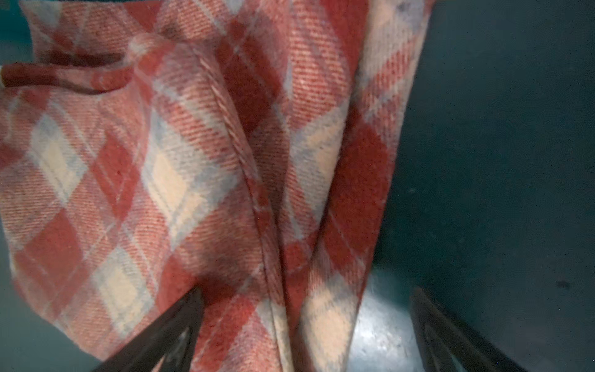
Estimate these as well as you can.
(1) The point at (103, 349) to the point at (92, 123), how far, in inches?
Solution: 5.5 in
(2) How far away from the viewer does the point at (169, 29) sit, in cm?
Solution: 11.7 cm
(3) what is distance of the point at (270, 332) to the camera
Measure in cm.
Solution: 9.9 cm
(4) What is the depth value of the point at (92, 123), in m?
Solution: 0.126 m
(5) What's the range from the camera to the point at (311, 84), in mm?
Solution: 85 mm
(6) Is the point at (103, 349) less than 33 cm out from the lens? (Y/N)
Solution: Y
